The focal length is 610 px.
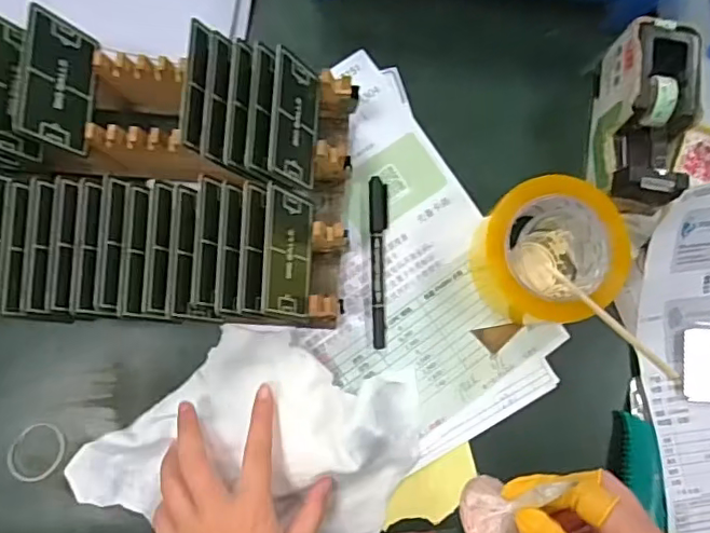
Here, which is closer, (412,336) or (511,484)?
(511,484)

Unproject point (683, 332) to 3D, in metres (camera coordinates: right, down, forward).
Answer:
(0.276, 0.056, 0.501)

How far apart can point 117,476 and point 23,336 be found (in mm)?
128

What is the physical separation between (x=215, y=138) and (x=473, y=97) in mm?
241

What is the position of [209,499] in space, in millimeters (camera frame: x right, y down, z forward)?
(-94, 150, 384)

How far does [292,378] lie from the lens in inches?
17.37

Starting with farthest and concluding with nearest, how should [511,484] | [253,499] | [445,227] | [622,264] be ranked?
[445,227], [622,264], [253,499], [511,484]

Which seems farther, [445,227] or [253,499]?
[445,227]

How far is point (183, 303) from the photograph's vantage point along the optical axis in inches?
14.76

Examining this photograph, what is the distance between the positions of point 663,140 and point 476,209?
14.8 cm

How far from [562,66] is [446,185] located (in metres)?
0.149

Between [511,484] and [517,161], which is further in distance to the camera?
[517,161]

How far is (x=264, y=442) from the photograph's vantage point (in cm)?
40.4

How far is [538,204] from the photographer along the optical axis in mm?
498

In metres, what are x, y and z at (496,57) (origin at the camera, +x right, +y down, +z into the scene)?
(0.124, -0.181, 0.540)

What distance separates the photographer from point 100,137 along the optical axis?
420 millimetres

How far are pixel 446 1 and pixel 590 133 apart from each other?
172 millimetres

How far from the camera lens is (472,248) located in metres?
0.500

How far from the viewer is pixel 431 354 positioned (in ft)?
1.590

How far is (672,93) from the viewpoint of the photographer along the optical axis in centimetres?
44.7

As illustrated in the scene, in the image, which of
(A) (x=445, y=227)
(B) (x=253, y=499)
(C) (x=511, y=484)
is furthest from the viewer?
(A) (x=445, y=227)

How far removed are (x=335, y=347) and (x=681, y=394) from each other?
0.955ft

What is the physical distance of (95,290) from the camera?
0.370 metres
